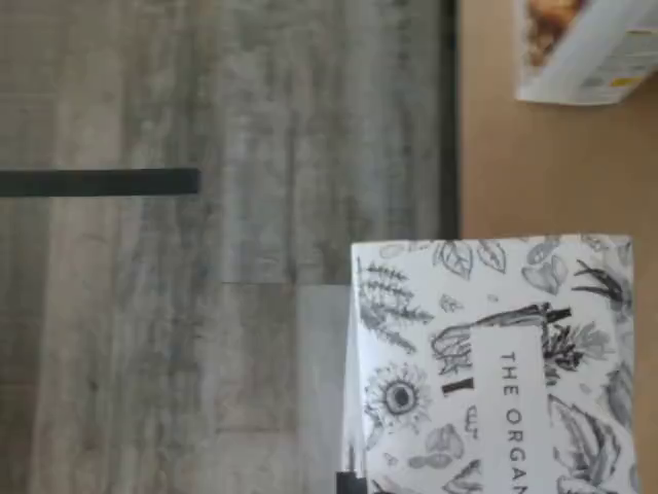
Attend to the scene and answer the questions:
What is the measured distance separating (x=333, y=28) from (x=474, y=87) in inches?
5.33

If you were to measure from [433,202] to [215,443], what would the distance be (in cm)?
21.8

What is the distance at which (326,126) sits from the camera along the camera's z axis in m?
0.440

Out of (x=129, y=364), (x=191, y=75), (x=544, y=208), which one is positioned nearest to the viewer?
(x=544, y=208)

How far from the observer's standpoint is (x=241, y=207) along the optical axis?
1.412 feet

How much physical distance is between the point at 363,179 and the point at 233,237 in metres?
0.099

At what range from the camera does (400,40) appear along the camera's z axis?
0.449m

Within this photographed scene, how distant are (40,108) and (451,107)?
0.291 m

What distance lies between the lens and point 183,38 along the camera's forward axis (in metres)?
0.449

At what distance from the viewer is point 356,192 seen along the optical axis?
1.419ft

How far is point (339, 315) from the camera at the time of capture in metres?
0.420

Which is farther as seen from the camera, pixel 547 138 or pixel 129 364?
pixel 129 364

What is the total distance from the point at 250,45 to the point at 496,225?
0.736 ft

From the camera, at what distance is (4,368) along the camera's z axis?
16.34 inches

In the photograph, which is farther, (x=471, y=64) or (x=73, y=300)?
(x=73, y=300)

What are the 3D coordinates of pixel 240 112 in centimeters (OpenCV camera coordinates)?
(-6.9, -10.3, 44.1)

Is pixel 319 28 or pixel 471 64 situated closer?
pixel 471 64

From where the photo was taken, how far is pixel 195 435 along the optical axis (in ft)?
1.338

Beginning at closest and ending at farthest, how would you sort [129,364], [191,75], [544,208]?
1. [544,208]
2. [129,364]
3. [191,75]

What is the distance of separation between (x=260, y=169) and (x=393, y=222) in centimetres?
10.0

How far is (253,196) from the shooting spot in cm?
43.2

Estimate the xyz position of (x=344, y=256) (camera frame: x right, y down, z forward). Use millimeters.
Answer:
(5, -1, 426)

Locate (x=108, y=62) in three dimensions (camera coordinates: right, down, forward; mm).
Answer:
(-164, -140, 447)
